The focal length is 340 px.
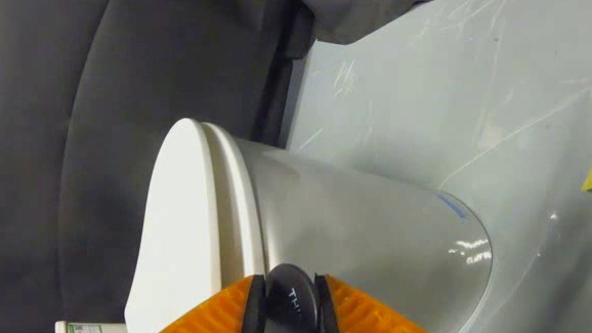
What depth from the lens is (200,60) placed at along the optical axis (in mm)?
712

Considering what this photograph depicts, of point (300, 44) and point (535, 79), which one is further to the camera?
point (300, 44)

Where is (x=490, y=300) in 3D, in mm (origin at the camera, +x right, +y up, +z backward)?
(249, -203, -350)

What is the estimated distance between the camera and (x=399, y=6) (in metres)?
0.602

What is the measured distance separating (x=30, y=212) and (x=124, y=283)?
1.112 feet

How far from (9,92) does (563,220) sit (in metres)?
0.960

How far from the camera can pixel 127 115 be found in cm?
65.9

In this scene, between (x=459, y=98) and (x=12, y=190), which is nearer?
(x=459, y=98)

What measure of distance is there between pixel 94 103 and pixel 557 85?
31.98 inches

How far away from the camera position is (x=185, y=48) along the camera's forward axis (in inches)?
26.95

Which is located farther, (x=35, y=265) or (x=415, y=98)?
(x=35, y=265)

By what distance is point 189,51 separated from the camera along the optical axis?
692 mm

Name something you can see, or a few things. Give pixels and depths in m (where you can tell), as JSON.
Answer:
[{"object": "black cloth wall", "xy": [38, 102], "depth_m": 0.537}, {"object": "glossy light-grey floor", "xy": [550, 72], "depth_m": 0.326}, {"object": "dark round knob", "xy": [292, 313], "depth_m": 0.132}, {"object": "bowl", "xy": [376, 236]}]

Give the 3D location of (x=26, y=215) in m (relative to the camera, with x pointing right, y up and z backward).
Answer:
(-0.624, -0.144, -0.589)

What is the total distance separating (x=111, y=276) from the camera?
2.486 feet

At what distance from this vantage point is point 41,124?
1.822 feet

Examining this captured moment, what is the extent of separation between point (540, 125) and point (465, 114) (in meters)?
0.123

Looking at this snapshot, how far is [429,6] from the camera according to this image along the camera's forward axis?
50.0 centimetres
